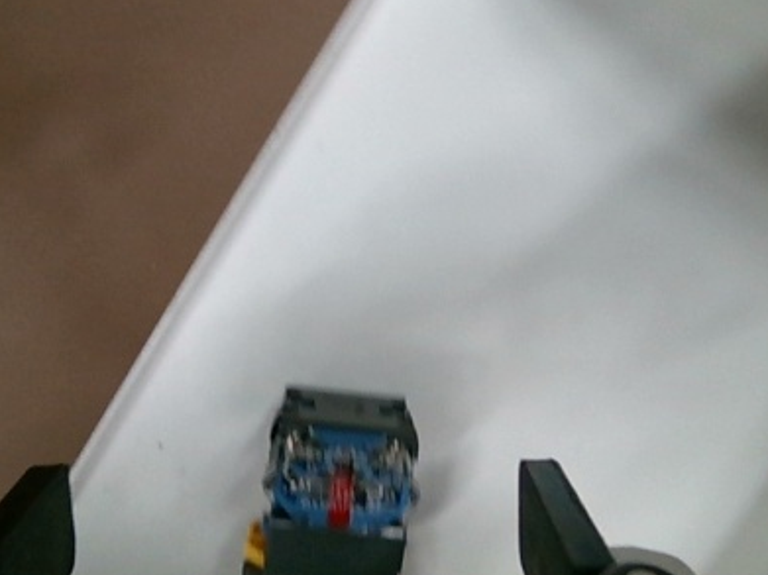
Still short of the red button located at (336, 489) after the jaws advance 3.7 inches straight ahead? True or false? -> False
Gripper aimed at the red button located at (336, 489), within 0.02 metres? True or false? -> False
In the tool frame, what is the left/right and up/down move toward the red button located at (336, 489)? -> Right: 0.3 inches, down: 1.4 inches
